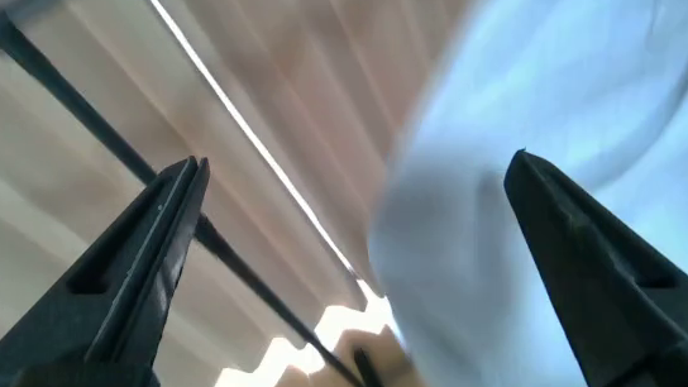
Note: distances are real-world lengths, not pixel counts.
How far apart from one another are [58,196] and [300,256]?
480 mm

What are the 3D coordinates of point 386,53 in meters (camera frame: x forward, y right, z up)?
(0.719, 0.073, 0.246)

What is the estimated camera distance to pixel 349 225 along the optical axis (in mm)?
924

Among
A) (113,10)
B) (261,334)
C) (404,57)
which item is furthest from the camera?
(261,334)

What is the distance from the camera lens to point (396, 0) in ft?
2.173

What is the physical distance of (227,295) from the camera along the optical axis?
0.912 meters

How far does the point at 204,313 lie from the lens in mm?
917

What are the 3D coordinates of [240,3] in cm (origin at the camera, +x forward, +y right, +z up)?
(57.6, -14.9, 27.5)

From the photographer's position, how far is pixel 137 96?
602 mm

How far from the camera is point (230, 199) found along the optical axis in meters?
0.766

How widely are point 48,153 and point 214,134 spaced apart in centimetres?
25.1

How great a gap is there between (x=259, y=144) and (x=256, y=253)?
0.264 metres

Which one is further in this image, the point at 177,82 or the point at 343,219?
the point at 343,219

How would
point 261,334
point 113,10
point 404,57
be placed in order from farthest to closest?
point 261,334 > point 404,57 > point 113,10

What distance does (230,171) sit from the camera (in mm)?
732

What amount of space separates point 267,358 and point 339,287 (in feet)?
0.946

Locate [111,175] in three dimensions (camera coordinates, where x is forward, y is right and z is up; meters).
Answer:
(0.661, -0.387, 0.031)

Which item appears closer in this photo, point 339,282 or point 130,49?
point 130,49

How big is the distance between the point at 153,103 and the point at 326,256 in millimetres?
510

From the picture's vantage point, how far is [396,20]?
682 mm

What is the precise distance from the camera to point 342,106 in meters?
0.738

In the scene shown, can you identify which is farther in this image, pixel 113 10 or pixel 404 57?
pixel 404 57
